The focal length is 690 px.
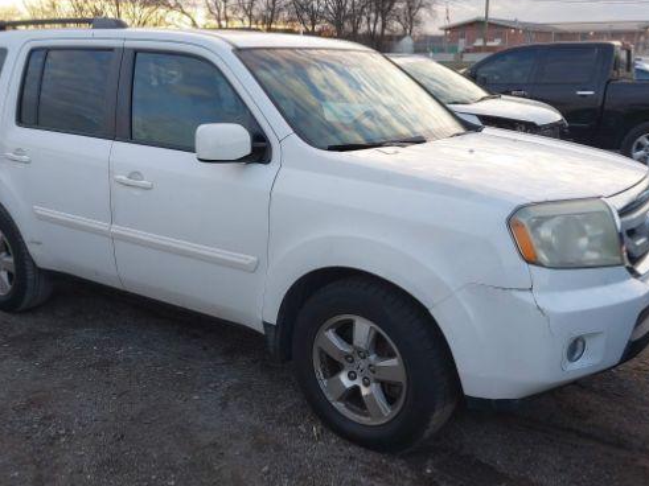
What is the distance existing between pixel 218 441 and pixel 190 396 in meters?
0.49

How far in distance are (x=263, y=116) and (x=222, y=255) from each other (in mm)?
695

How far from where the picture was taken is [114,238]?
3818 mm

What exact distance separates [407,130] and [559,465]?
5.85 feet

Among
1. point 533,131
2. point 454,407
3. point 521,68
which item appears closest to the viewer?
point 454,407

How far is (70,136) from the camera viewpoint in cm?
399

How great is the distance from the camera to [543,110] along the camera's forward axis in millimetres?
8401

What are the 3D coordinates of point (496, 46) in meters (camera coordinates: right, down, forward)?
(15.52, -17.73, 63.33)

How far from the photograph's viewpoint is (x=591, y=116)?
10006mm

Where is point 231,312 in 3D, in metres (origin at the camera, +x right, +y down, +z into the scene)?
(-0.47, 0.35, 3.48)

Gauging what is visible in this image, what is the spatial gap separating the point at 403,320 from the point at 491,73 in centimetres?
887

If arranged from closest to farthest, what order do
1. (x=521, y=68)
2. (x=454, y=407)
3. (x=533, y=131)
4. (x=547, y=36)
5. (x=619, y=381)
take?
(x=454, y=407) < (x=619, y=381) < (x=533, y=131) < (x=521, y=68) < (x=547, y=36)

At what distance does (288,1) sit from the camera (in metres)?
56.6

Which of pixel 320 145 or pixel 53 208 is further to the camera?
pixel 53 208

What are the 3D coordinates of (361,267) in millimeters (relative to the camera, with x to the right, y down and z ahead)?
(153, 101, 2867)

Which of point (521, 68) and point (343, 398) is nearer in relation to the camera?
point (343, 398)

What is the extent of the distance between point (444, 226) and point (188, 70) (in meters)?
1.68

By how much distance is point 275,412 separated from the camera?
3.51m

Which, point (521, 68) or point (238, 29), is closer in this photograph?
point (238, 29)

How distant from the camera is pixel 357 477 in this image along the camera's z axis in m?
2.97

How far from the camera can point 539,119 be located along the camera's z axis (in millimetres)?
7904

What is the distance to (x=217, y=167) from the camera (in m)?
3.32

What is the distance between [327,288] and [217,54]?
1318 mm
